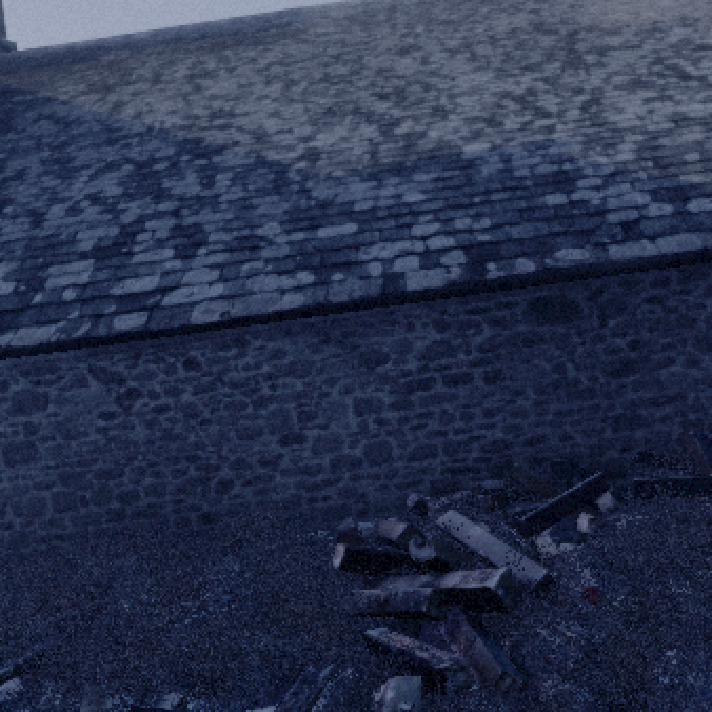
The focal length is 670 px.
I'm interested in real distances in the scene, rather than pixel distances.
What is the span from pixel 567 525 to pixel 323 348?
3462 mm

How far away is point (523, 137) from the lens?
944cm

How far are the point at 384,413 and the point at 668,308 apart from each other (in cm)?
367

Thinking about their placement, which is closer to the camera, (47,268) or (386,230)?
(386,230)

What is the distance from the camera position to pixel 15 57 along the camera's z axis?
15056 millimetres

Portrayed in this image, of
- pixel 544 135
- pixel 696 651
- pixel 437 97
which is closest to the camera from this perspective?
pixel 696 651

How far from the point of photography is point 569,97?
32.3 feet

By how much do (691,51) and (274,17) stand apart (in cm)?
877

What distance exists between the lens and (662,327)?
776 cm

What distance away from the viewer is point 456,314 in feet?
26.7

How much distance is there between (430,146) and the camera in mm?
9778

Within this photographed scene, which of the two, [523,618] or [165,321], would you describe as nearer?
[523,618]

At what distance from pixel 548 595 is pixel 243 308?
4733 mm

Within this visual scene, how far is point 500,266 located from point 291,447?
3.39m

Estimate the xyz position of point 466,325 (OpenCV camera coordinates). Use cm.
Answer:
(137, -40, 815)

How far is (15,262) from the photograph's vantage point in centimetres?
1005

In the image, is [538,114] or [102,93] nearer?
[538,114]

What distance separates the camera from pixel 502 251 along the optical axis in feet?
26.5

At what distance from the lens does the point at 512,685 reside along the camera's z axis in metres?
4.93

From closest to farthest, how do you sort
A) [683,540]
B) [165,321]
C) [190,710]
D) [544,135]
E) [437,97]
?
[190,710] < [683,540] < [165,321] < [544,135] < [437,97]

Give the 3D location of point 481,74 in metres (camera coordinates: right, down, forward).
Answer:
(2.16, -4.86, 10.88)

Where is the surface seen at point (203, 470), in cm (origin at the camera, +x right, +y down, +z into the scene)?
(-182, 133, 896)

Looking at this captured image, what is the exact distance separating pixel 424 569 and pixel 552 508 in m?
1.63
